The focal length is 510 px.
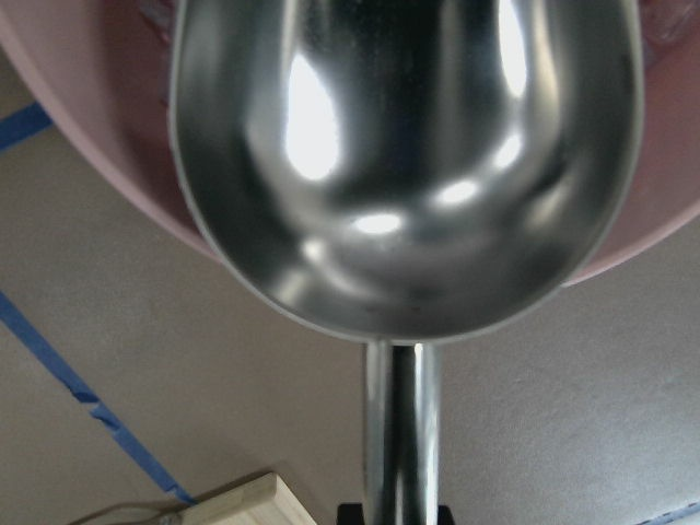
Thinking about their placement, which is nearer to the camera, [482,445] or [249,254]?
[249,254]

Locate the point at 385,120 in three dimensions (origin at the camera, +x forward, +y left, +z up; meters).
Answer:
(0.111, -0.007, 0.031)

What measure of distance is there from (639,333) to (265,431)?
0.688 ft

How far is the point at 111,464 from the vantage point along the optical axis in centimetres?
27.5

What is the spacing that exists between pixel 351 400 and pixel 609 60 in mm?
209

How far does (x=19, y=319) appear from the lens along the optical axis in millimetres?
232

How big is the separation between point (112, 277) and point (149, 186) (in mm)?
125

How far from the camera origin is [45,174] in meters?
0.204

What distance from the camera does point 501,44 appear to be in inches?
4.38

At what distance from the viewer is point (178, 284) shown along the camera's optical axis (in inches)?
9.14

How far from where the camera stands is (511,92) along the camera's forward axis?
0.368 feet

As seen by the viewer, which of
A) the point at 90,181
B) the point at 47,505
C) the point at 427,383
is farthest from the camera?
the point at 47,505

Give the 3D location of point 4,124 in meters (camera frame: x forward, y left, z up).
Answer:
(0.194, 0.134, 0.053)

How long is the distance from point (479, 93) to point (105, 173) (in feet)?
0.281

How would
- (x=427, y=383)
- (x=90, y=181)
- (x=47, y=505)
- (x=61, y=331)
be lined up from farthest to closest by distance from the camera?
(x=47, y=505)
(x=61, y=331)
(x=90, y=181)
(x=427, y=383)

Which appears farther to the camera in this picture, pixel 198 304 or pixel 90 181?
pixel 198 304

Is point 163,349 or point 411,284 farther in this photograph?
point 163,349

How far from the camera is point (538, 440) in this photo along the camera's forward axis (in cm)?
30.1

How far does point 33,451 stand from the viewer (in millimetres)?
266

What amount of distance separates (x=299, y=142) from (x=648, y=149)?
104 millimetres

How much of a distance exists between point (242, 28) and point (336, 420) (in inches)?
8.58

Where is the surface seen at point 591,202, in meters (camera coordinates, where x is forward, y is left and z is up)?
(0.113, -0.054, 0.013)

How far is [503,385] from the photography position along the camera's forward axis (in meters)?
0.280
